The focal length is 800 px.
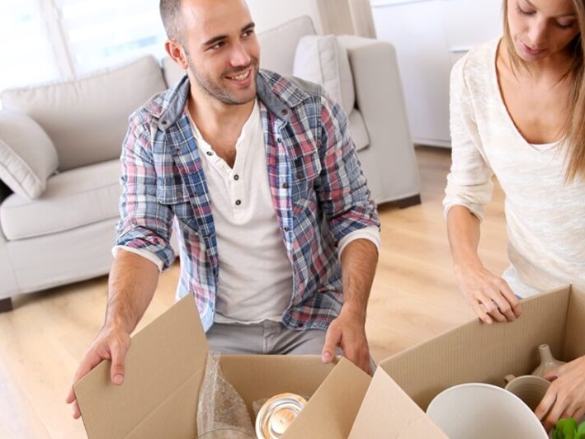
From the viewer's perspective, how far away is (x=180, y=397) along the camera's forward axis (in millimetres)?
1007

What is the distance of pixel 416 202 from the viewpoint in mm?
3353

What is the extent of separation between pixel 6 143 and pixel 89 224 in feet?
1.44

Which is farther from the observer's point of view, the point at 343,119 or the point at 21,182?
the point at 21,182

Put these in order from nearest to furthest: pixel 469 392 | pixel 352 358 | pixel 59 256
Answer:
pixel 469 392
pixel 352 358
pixel 59 256

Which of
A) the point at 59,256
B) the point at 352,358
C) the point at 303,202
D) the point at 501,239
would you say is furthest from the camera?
the point at 59,256

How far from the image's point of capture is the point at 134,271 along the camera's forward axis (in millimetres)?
1316

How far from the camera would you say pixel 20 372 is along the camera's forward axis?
105 inches

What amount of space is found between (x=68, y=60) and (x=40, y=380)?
2.33 metres

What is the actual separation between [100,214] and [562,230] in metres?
2.28

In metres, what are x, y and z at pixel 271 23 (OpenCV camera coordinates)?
(-0.12, -1.10, 4.48)

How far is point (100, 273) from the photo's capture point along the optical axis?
10.8 ft

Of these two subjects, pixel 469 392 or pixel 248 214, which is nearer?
pixel 469 392

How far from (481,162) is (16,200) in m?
2.28

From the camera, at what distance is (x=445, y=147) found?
13.3 ft

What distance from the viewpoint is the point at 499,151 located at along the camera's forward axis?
125 centimetres

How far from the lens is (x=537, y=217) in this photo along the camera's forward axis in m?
1.25

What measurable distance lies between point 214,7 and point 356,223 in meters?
0.45

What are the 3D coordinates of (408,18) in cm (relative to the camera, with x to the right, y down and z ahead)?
(58, -100, 397)

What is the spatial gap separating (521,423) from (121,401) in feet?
1.46

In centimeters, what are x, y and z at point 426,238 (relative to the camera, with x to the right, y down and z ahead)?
(50, 7, 296)

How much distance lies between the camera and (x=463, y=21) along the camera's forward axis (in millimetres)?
3583

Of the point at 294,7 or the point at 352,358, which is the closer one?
the point at 352,358
